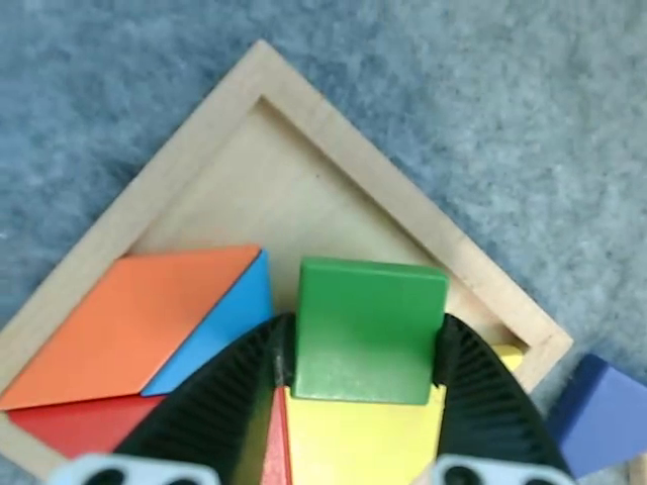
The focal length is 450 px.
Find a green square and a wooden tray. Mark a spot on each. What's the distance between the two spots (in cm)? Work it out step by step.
Green square: at (369, 318), depth: about 10.8 cm
Wooden tray: at (266, 167), depth: about 12.0 cm
Offset in the image plane: about 4.6 cm
Depth offset = 12.0 - 10.8 = 1.2 cm
Distance = sqrt(offset in the image plane^2 + depth offset^2) = sqrt(4.6^2 + 1.2^2) = 4.8 cm
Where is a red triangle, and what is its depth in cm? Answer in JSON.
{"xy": [75, 428], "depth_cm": 11.6}
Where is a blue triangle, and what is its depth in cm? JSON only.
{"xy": [244, 308], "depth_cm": 11.7}
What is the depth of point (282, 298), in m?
0.13
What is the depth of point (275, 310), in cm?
12.7
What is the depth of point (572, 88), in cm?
13.2
